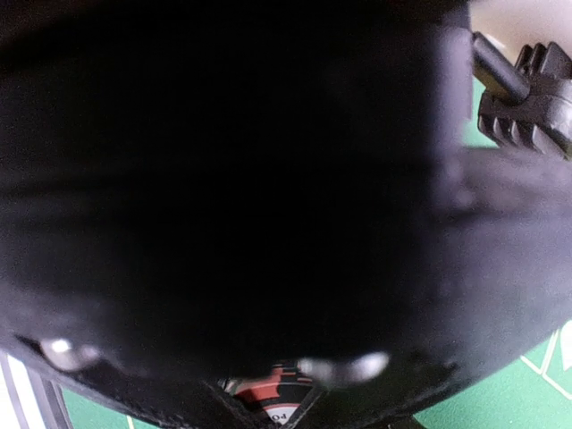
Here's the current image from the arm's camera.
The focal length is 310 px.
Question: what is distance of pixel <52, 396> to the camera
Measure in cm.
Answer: ~8.9 centimetres

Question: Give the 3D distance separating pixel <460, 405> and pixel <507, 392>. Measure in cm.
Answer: ~3.2 centimetres

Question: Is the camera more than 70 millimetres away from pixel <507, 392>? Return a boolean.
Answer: True

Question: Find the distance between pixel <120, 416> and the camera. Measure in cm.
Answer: ~8.9 centimetres

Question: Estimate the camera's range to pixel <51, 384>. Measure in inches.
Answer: ~3.6 inches

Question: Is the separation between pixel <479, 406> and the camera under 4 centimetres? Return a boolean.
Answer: False

